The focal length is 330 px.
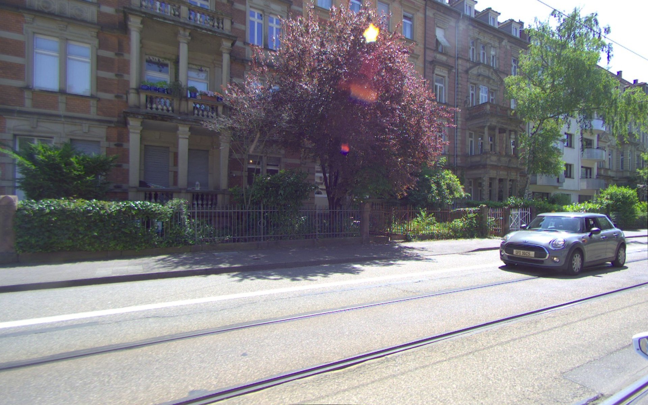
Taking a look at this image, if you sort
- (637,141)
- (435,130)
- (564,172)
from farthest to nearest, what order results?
1. (637,141)
2. (564,172)
3. (435,130)

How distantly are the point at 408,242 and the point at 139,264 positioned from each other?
379 inches

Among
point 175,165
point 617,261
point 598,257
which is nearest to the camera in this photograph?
point 598,257

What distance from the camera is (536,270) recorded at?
8049mm

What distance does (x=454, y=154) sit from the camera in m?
24.7

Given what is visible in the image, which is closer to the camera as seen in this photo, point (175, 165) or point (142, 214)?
point (142, 214)

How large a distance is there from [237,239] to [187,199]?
4084 mm

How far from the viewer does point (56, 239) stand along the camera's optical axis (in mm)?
8288

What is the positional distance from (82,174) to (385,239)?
11.0 metres

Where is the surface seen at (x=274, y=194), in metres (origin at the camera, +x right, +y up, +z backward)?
(-1.79, 0.36, -11.32)

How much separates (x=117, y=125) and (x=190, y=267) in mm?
9307

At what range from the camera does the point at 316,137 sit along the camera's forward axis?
11366 mm

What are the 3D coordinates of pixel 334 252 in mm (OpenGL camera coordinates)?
(257, -1473, -10597)

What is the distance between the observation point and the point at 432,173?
19.1 meters

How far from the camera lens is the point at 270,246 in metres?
11.2

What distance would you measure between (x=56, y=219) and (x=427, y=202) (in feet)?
51.7

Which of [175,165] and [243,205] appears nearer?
[243,205]

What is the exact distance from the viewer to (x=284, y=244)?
11.5 metres

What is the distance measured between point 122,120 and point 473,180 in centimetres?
2335

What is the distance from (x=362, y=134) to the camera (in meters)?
10.1

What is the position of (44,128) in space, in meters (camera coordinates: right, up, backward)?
(-10.97, 2.86, -12.90)

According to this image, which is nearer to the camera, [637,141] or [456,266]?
[456,266]

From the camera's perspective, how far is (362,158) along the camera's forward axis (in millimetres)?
11334
